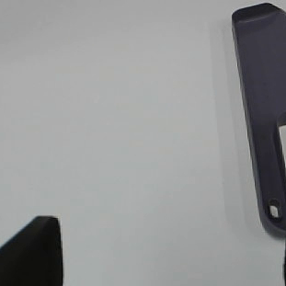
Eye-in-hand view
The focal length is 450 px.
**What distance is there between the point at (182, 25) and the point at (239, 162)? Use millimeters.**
Best guess: 231 millimeters.

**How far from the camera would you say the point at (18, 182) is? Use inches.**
That's 17.8 inches.

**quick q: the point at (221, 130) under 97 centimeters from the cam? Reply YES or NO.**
YES.

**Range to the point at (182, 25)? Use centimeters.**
Close to 58.9 centimeters.

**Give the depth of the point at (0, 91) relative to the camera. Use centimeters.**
Close to 53.6 centimeters.

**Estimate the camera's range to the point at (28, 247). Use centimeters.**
10.0 centimeters or so.

